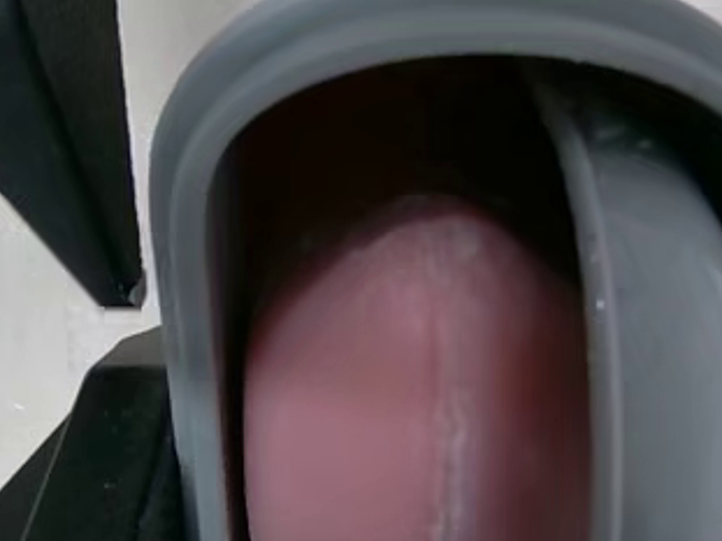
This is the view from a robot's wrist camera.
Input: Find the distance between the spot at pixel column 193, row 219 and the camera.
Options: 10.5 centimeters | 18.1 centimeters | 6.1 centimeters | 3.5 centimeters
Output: 6.1 centimeters
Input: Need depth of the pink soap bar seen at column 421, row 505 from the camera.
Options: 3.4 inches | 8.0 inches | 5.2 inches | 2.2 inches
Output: 2.2 inches
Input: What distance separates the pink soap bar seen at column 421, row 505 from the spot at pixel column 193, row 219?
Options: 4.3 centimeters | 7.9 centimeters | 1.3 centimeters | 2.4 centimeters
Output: 2.4 centimeters
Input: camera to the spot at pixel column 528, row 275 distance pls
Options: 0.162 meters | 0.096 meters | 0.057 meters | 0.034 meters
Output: 0.057 meters
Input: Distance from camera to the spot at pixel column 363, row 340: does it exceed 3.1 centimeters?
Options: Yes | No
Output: Yes
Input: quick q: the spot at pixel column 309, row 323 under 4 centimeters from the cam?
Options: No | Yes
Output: No
